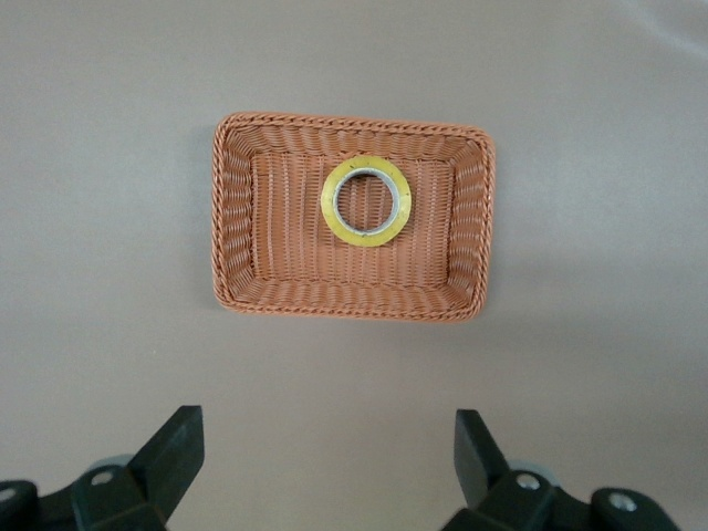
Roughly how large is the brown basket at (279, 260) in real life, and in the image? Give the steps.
True size: about 34.8 cm
Edges: (213, 210), (491, 224)
Size in pixels = sqrt((491 - 213)^2 + (224 - 210)^2) = 278 px
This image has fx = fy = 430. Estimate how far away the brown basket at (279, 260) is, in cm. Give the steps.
Depth = focal length * true size / size in pixels = 430 * 34.8 / 278 = 53.8 cm
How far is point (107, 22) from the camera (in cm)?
55.6
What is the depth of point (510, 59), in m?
0.579
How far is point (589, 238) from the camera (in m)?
0.610
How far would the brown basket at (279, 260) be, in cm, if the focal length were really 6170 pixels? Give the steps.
Depth = focal length * true size / size in pixels = 6170 * 34.8 / 278 = 772.4 cm
